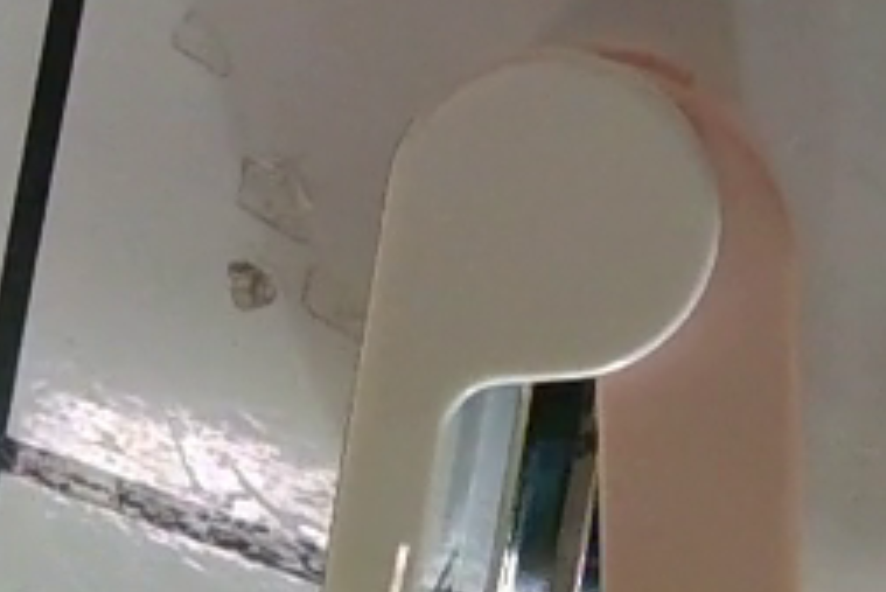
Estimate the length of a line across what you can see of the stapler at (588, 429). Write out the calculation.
True size ≈ 3.5 cm
Edges: (352, 408), (792, 448)
Size in the image = √((792 − 352)² + (448 − 408)²) = 442 px
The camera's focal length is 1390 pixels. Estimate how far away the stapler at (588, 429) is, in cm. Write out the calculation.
Depth = focal length × true size ÷ size in the image = 1390 × 3.5 ÷ 442 = 11.0 cm
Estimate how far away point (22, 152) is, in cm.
15.0
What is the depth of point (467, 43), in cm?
13.5
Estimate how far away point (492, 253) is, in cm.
11.2
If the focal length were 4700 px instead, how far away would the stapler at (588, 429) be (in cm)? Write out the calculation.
Depth = focal length × true size ÷ size in the image = 4700 × 3.5 ÷ 442 = 37.2 cm
